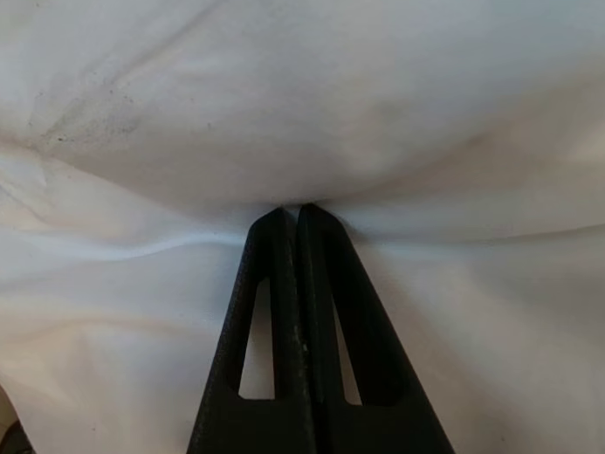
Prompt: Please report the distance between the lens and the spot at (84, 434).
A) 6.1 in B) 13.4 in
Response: A

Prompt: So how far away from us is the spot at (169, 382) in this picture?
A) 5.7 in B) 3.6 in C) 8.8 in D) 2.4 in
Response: A

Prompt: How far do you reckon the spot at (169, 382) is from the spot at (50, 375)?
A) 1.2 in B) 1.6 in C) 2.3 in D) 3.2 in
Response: B

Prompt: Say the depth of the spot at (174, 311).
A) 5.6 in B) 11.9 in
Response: A

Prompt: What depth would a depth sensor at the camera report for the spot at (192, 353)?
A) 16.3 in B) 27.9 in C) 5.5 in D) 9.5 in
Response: C

